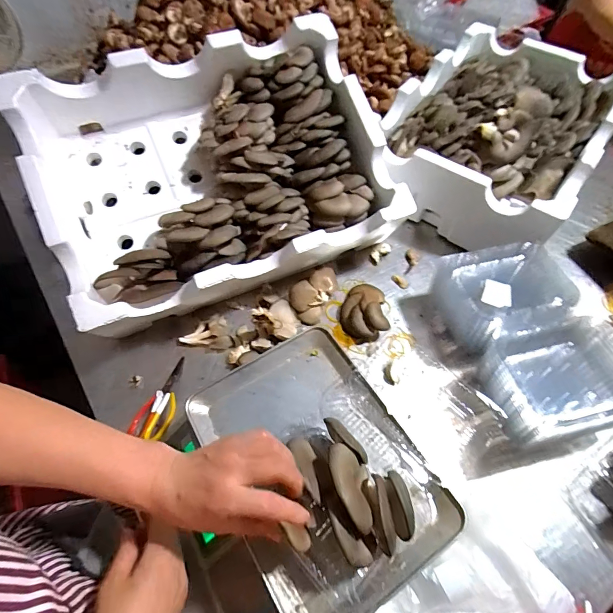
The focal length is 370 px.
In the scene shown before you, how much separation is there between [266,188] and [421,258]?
1.147 ft

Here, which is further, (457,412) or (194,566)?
(457,412)

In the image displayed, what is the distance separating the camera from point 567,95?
0.860 m

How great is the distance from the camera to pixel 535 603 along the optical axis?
45.1 centimetres

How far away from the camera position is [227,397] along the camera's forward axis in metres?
0.526

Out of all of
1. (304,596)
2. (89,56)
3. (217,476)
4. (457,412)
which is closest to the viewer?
(217,476)

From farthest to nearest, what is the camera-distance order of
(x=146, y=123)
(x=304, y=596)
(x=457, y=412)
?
(x=146, y=123) > (x=457, y=412) > (x=304, y=596)

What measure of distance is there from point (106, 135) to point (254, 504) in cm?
71.9

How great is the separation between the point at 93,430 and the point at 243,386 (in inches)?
8.29

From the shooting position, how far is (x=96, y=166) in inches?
27.92

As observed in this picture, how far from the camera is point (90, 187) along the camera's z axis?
69.2 cm

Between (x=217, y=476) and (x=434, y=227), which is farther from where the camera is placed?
(x=434, y=227)

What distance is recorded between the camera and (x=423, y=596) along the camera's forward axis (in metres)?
0.462

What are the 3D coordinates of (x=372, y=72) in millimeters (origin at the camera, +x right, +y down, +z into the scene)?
(169, -600, 953)

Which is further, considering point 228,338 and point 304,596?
point 228,338

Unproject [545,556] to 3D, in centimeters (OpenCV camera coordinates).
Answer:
(32.8, 34.4, 51.0)

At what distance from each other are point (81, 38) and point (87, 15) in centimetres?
6.3

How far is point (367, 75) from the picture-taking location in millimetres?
955

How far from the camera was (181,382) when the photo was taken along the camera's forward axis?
2.087 feet

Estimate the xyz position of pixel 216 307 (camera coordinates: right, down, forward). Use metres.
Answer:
(-0.173, 0.002, 0.712)

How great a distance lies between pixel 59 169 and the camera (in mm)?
693

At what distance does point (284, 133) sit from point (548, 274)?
1.760 ft

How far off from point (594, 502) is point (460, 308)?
337 mm
